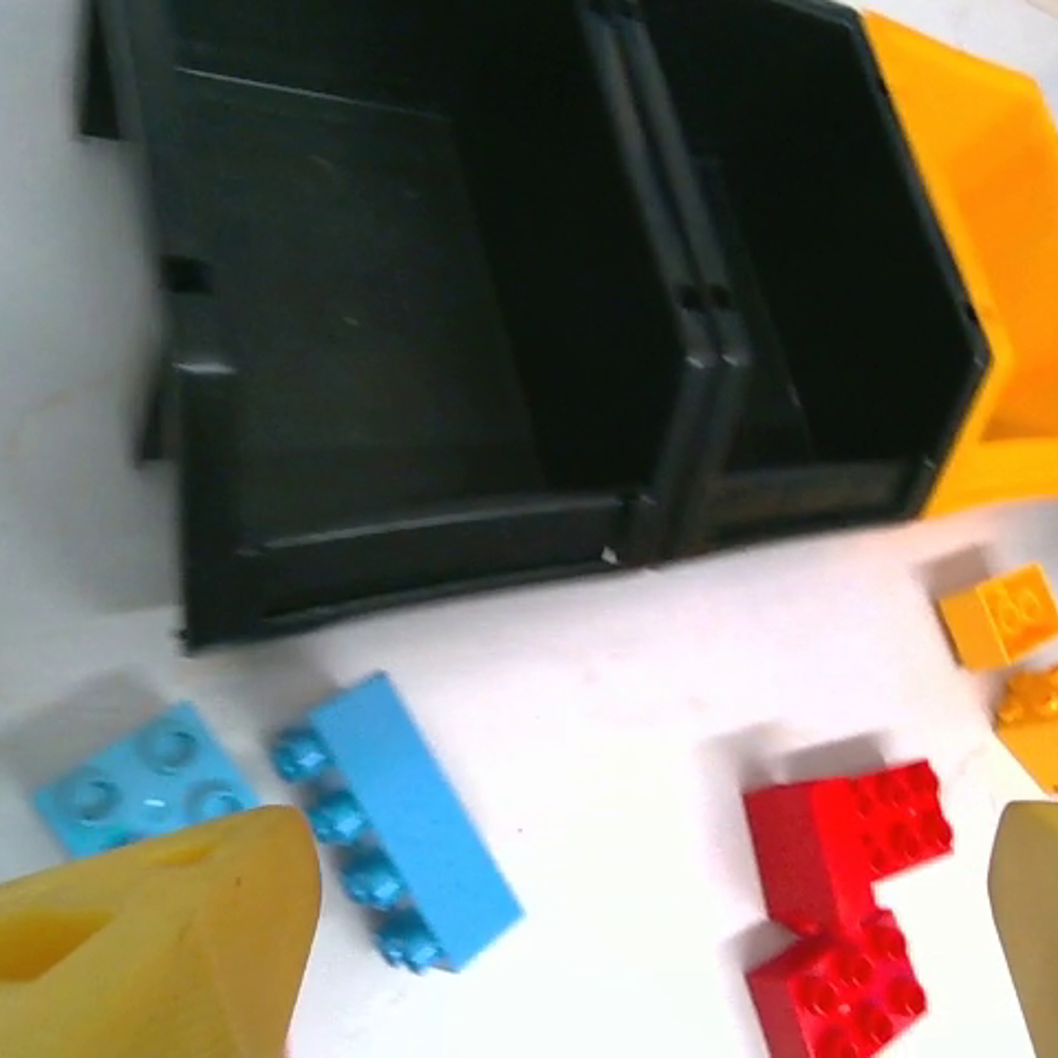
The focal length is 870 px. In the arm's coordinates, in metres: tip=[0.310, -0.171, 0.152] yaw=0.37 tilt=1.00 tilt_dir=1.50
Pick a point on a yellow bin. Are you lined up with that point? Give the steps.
Yellow bin: at (1034, 287)
Going straight down, the gripper lands at: (353, 882)
Error right in the picture ≈ 0.259 m
Error up in the picture ≈ 0.244 m
Picture right, in the arm's axes = (cos(yaw), sin(yaw)) = (cos(0.37), sin(0.37)) = (0.932, 0.362)
Picture up, in the arm's axes = (-sin(yaw), cos(yaw)) = (-0.362, 0.932)
Move = error right × picture right + error up × picture up = 0.259 × (0.932, 0.362) + 0.244 × (-0.362, 0.932) = (0.153, 0.321) m
Target = tip + move = (0.310, -0.171) + (0.153, 0.321) = (0.463, 0.150) m
Length of the move = √(0.153² + 0.321²) = 0.356 m
Lined up (within 0.02 m)? 0.356 ≥ 0.02, so no
